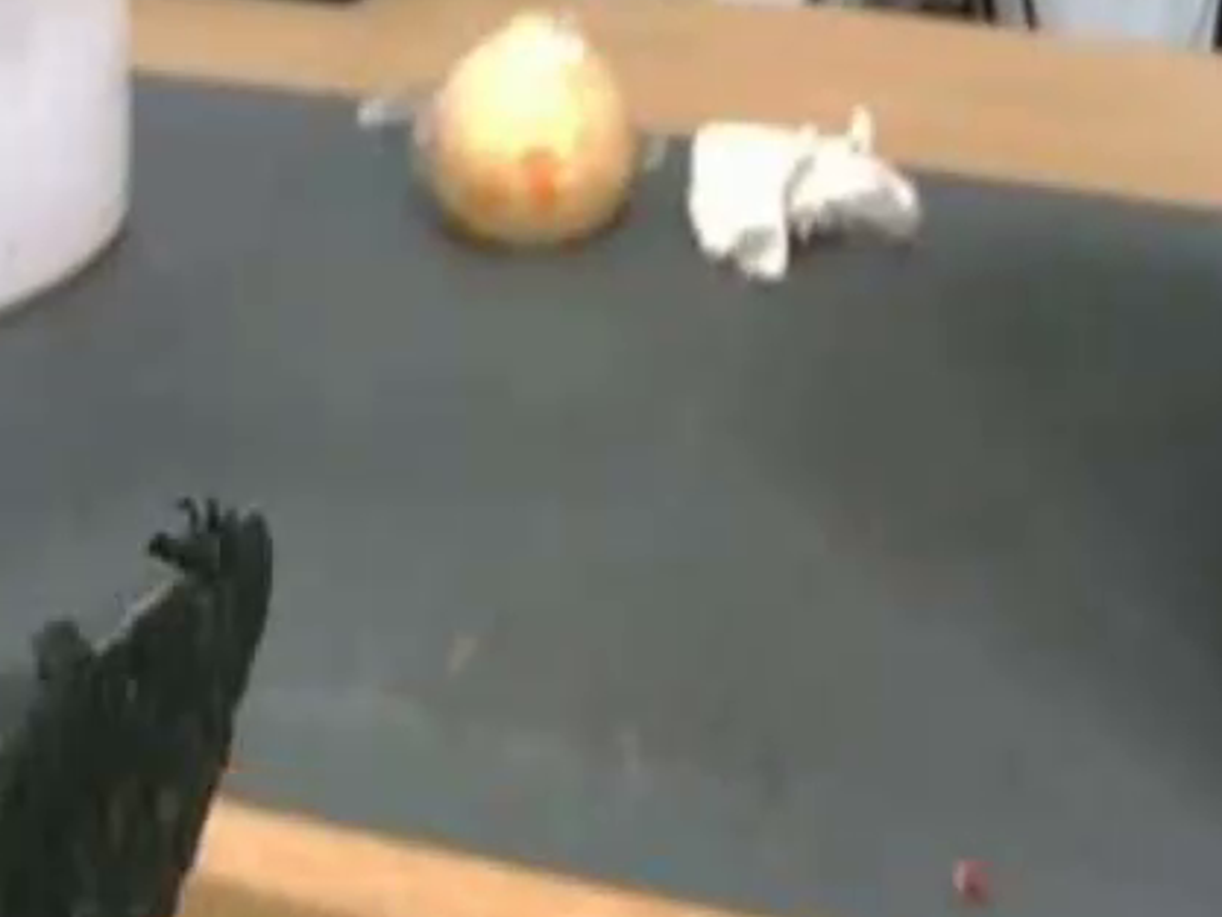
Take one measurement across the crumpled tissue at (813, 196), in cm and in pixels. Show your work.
True size ≈ 8.6 cm
Edges: (686, 204), (914, 190)
Size in pixels = sqrt((914 - 686)^2 + (204 - 190)^2) = 228 px
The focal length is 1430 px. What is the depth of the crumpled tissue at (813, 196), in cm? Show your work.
Distance from the camera = focal length * true size / size in pixels = 1430 * 8.6 / 228 = 53.9 cm
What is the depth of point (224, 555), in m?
0.121
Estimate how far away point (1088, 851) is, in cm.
29.9
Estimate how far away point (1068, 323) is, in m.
0.507
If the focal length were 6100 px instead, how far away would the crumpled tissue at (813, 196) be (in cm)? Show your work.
Distance from the camera = focal length * true size / size in pixels = 6100 * 8.6 / 228 = 230.1 cm
